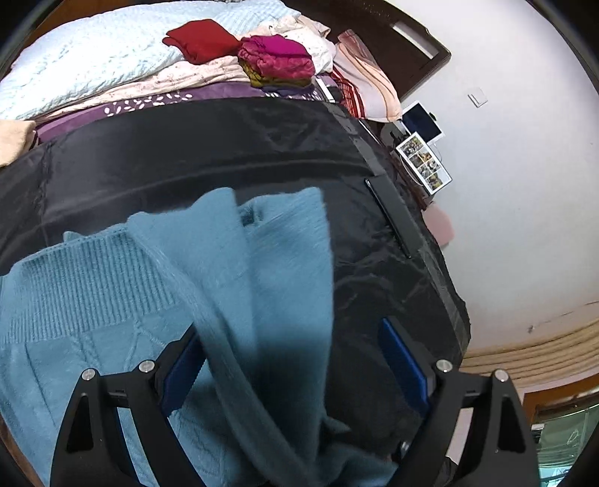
Question: From the camera's point of view, is the spot at x=354, y=156 or the spot at x=157, y=124 farther away?
Answer: the spot at x=354, y=156

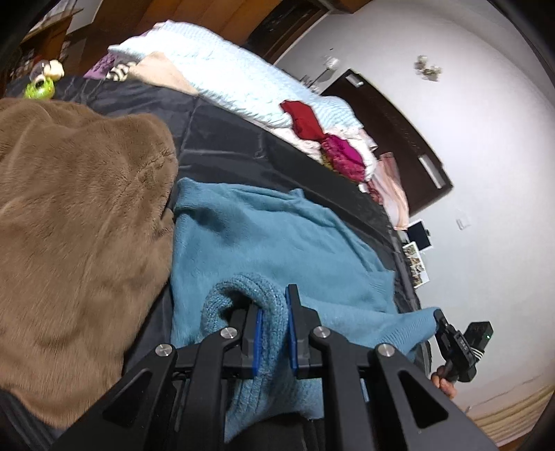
Question: From the camera's point of view, is the spot at x=430, y=98 or the spot at x=187, y=277 farther away?
Answer: the spot at x=430, y=98

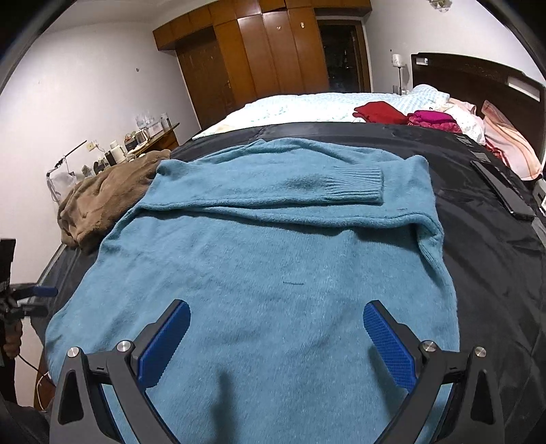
Question: From the camera's point of view, is the spot at x=154, y=135 or the spot at x=244, y=79 farther away?
Answer: the spot at x=244, y=79

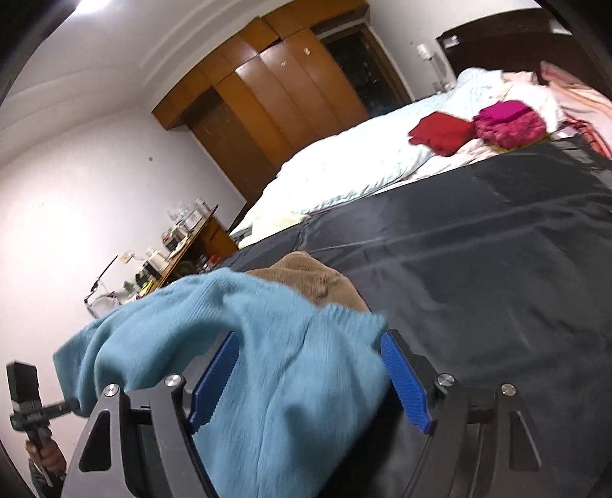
Question: From the camera's point of view, is the spot at x=497, y=280 or the spot at x=450, y=439 farther away?
Answer: the spot at x=497, y=280

